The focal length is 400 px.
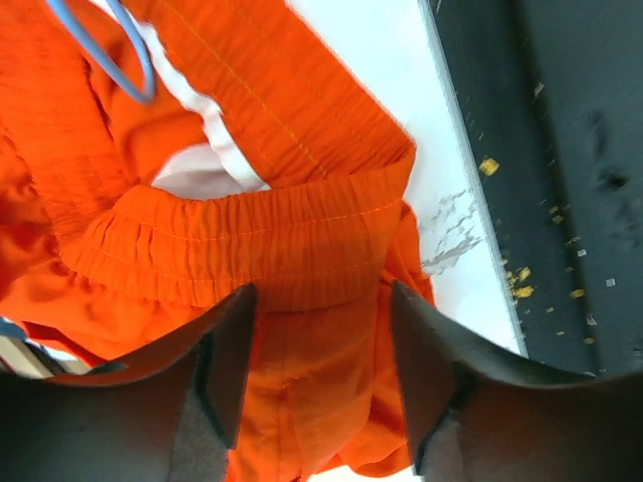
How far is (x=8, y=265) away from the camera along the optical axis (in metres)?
0.177

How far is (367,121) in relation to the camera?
14.9cm

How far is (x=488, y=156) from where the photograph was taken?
146mm

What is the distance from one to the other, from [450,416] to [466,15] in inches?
4.82

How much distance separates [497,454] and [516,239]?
0.357ft

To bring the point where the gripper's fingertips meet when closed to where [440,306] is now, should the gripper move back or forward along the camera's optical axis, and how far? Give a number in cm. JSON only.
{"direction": "forward", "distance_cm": 3.1}

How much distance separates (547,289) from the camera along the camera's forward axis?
0.519ft

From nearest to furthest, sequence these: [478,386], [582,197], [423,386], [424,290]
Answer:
[478,386], [423,386], [582,197], [424,290]

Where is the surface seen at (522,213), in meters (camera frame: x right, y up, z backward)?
(0.075, 0.011, -0.150)

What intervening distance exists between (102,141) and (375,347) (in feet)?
0.543

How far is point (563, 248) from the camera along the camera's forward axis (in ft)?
0.490

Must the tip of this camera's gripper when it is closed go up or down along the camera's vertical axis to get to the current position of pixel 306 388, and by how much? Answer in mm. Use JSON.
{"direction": "down", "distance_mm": 34}

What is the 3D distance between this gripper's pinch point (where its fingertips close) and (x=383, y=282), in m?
0.025

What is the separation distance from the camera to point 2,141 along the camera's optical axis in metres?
0.190

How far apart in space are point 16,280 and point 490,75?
8.15 inches

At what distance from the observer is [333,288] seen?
0.459 feet

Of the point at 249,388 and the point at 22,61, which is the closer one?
the point at 249,388

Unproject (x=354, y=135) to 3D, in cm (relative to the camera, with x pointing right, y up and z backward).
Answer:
(1.0, 4.1, -14.9)

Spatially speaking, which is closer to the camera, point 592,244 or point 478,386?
point 478,386

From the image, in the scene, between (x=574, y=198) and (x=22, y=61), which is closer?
(x=574, y=198)

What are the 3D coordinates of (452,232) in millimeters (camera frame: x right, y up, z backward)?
(52, 4, -163)

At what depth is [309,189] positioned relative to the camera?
0.134m

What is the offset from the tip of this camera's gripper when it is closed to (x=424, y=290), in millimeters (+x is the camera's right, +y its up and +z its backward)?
(44, -2, -22)

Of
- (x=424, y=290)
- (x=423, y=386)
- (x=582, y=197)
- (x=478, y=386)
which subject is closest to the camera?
(x=478, y=386)

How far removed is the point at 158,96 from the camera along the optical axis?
16.3cm

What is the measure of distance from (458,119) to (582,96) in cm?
3.9
